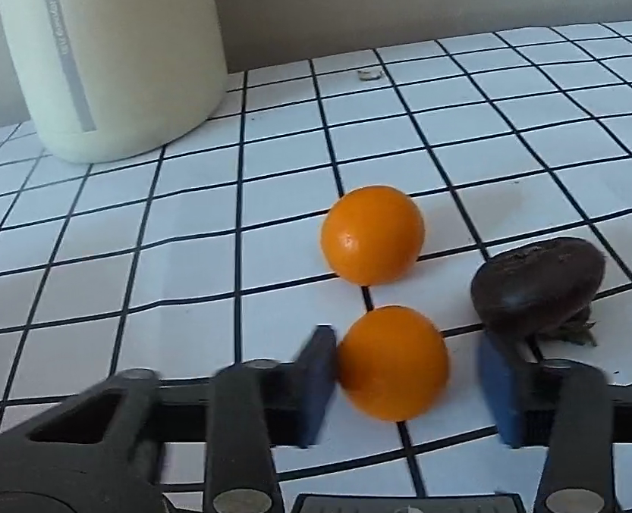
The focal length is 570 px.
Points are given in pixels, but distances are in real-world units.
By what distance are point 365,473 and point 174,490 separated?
0.06 metres

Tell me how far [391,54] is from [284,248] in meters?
0.22

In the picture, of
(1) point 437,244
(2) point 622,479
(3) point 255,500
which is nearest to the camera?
(3) point 255,500

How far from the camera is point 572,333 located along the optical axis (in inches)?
6.63

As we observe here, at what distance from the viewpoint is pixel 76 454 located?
7.3cm

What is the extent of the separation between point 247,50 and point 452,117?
0.19 m

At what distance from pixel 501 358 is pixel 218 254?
14.9cm

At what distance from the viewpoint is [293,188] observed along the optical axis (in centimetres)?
26.8

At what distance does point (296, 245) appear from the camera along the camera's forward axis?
0.768ft

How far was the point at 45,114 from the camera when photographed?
304 mm

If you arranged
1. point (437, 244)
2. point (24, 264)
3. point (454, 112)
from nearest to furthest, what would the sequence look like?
point (437, 244) < point (24, 264) < point (454, 112)

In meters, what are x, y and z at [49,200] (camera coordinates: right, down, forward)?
(-0.153, -0.028, 0.299)

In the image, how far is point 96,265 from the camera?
0.24 metres

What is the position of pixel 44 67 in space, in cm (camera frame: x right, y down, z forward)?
(-15.5, -9.9, 27.9)

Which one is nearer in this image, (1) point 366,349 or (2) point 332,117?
(1) point 366,349

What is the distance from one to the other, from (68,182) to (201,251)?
0.417ft

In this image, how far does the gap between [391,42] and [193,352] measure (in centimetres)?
31.4

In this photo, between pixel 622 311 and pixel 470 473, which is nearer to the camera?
pixel 470 473

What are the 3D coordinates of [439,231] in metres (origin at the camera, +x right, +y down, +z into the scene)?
(0.050, -0.010, 0.226)

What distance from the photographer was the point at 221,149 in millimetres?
310

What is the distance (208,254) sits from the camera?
0.781 ft

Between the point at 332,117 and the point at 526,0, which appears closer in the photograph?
the point at 332,117

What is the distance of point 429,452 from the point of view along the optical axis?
0.15 meters
